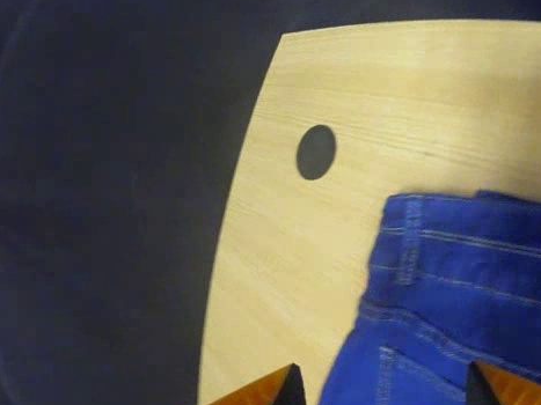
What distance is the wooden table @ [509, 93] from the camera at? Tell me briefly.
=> Estimated at 181mm.
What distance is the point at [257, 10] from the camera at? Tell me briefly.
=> Estimated at 371mm.
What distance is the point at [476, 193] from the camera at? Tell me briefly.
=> Estimated at 194mm.
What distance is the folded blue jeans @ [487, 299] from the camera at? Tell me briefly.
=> Estimated at 169mm.
